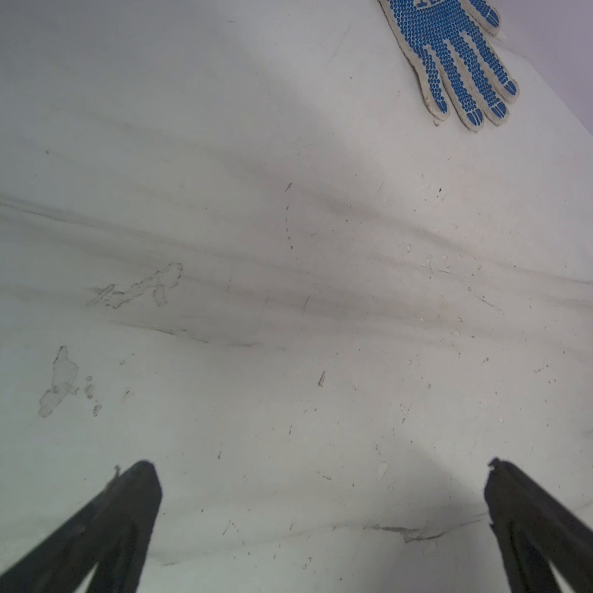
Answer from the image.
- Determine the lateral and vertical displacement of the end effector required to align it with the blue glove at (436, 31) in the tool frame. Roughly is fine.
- right 4 in / up 6 in
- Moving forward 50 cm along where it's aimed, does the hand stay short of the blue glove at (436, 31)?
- no
